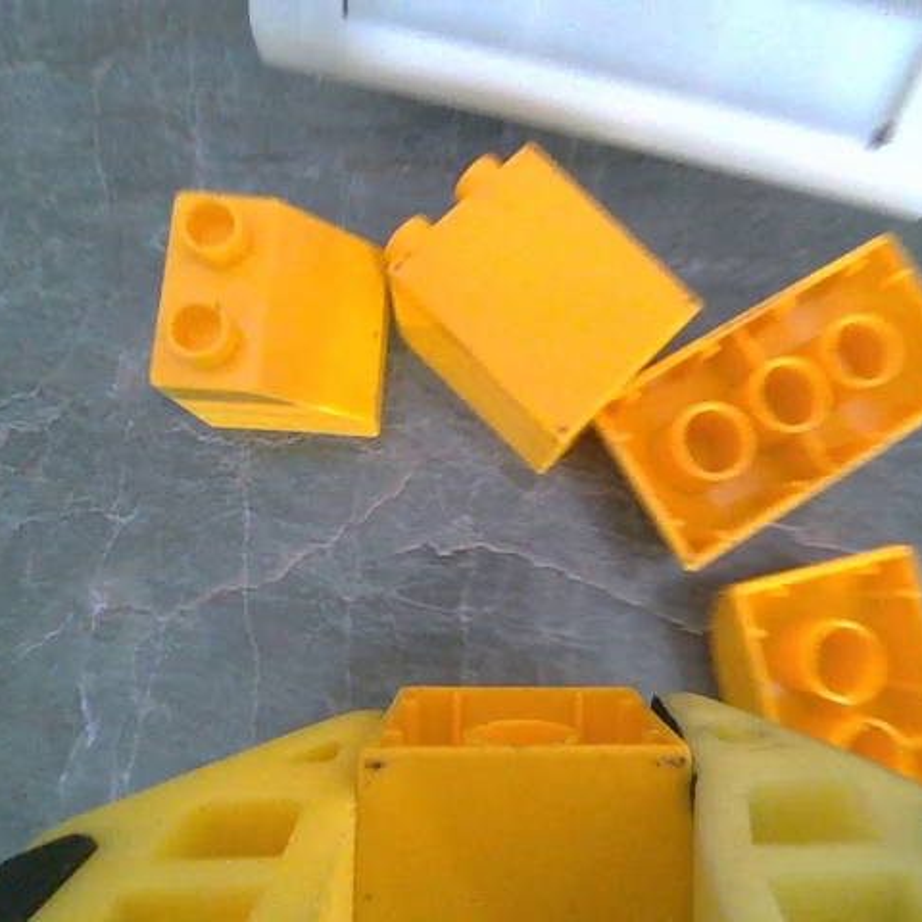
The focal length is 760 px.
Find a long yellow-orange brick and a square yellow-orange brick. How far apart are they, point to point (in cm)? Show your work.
Long yellow-orange brick: pixel (794, 396), depth ≈ 13.1 cm
Square yellow-orange brick: pixel (538, 306), depth ≈ 11.7 cm
Gap in the image plane ≈ 4.6 cm
Depth gap = 13.1 − 11.7 = 1.4 cm
Straight-line distance = √(gap in the image plane² + depth gap²) = √(4.6² + 1.4²) = 4.8 cm
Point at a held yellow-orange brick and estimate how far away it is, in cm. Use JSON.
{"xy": [521, 826], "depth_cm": 7.3}
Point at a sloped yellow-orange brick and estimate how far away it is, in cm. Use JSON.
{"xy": [271, 317], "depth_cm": 11.5}
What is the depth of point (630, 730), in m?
0.09
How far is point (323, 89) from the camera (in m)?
0.15
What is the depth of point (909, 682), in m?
0.12
